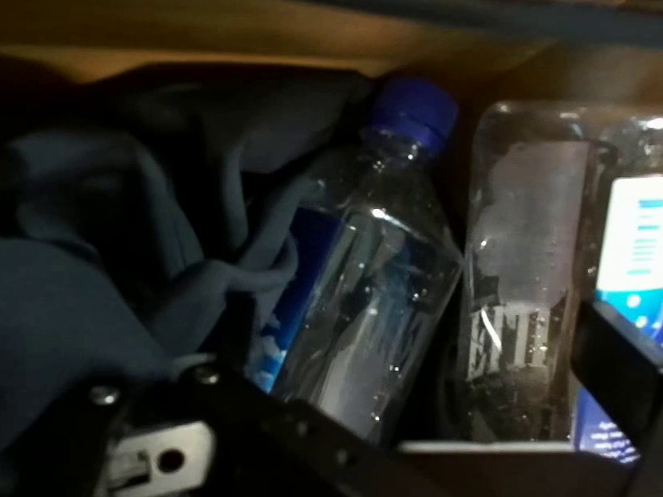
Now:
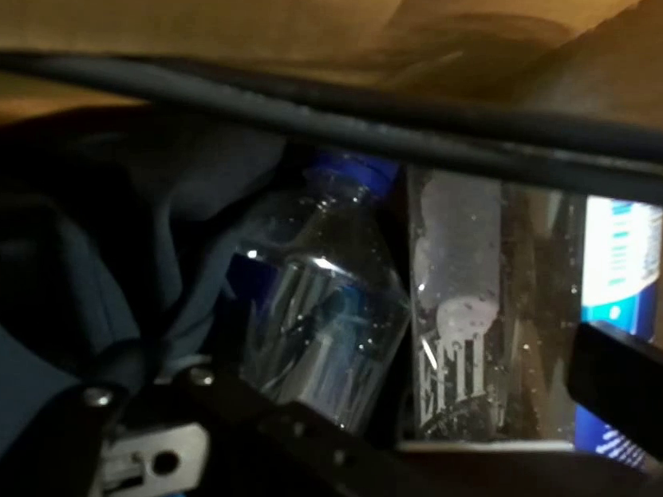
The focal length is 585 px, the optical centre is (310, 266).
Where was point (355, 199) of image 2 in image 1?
[410, 157]
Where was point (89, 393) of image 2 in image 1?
on the gripper
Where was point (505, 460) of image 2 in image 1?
on the gripper
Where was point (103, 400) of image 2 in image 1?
on the gripper
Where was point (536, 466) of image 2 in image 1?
on the gripper
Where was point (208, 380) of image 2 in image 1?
on the gripper
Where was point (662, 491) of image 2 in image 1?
on the gripper
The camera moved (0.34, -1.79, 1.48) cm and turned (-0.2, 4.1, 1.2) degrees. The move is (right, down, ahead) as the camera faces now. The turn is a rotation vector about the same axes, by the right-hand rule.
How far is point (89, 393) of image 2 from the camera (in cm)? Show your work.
Match in image 1: it moves with the camera, so can't triangulate
Depth ≈ 10.7 cm
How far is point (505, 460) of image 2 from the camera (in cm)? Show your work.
Match in image 1: it moves with the camera, so can't triangulate
Depth ≈ 9.5 cm
